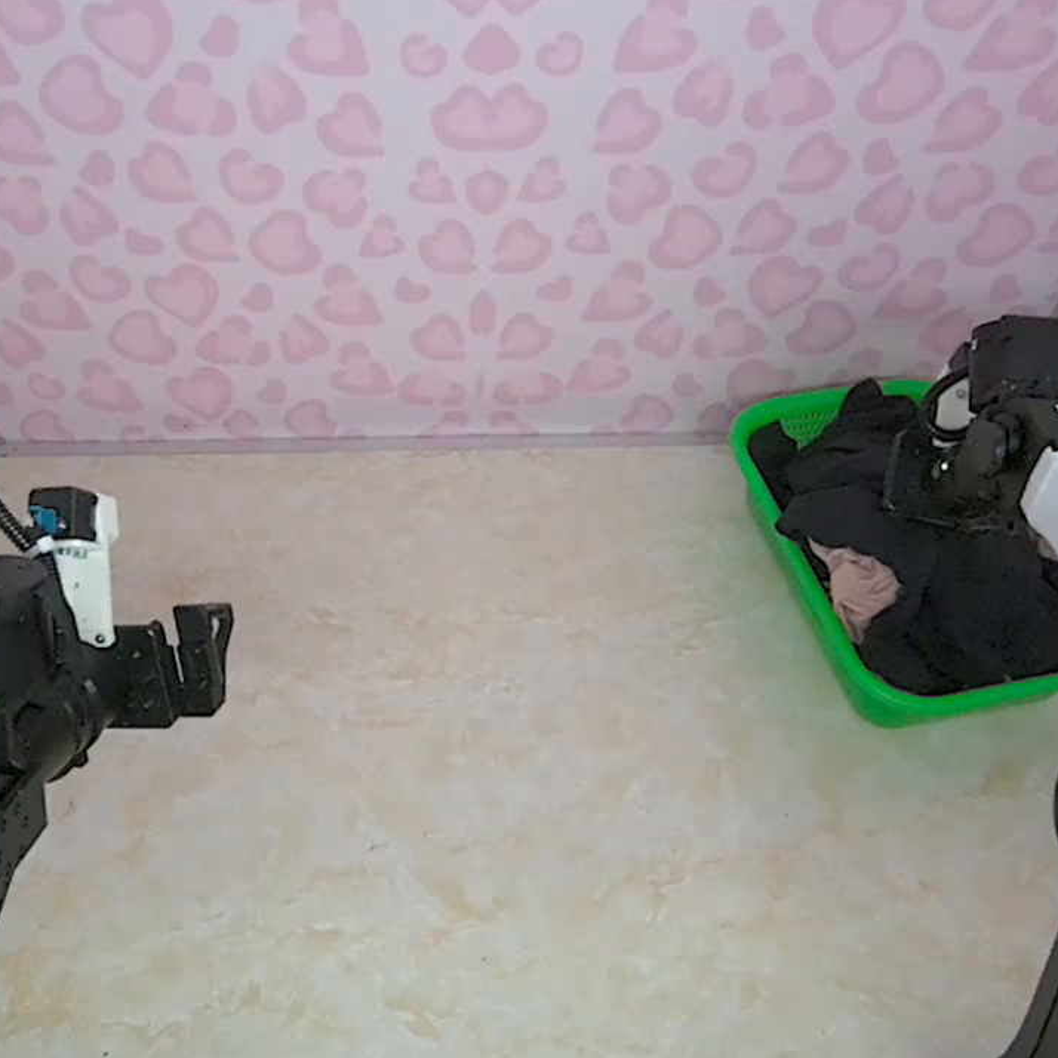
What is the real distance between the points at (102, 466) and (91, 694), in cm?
65.5
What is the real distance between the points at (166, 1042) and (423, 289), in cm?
71.8
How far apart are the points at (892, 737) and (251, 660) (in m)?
0.591
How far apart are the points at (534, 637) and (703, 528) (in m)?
0.233
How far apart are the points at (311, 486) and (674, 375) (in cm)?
41.3
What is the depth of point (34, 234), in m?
1.063
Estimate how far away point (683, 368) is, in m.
1.195
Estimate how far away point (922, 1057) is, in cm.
82.7
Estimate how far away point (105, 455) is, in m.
1.237
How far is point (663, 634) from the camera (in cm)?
106.9
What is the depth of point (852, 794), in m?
0.965
